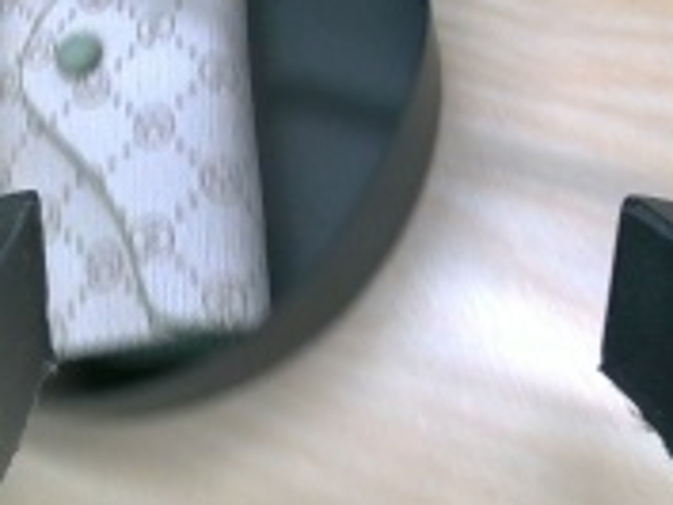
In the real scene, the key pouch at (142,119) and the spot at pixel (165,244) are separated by 2.8 centimeters, point to point.
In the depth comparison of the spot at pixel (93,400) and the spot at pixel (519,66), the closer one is the spot at pixel (93,400).
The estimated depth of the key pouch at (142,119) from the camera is 16.6 centimeters.
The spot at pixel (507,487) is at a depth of 15.8 centimeters.
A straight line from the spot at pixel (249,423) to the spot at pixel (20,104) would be 8.5 centimeters long.
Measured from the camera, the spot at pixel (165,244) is 15.8 centimeters away.
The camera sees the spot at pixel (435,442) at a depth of 16.3 centimeters.
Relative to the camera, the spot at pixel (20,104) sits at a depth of 17.5 centimeters.
